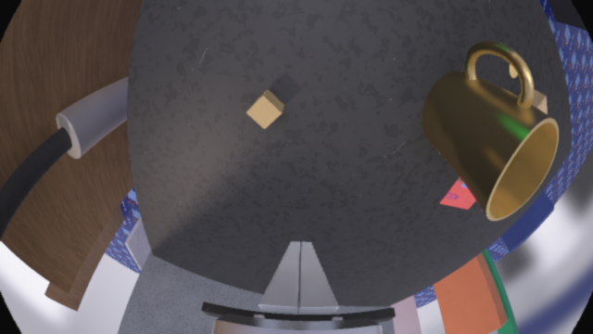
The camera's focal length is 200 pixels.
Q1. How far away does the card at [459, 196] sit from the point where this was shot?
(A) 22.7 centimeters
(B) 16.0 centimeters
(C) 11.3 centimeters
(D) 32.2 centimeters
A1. A

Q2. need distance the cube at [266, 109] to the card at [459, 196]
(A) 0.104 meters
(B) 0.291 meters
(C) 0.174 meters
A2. B

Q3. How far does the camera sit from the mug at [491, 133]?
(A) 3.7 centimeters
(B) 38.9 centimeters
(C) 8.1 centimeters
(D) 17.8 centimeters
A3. C

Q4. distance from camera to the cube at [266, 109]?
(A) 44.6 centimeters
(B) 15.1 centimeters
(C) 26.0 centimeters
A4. B

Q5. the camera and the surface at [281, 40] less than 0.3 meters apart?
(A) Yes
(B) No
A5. A

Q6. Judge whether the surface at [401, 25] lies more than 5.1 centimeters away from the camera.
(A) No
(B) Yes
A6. B

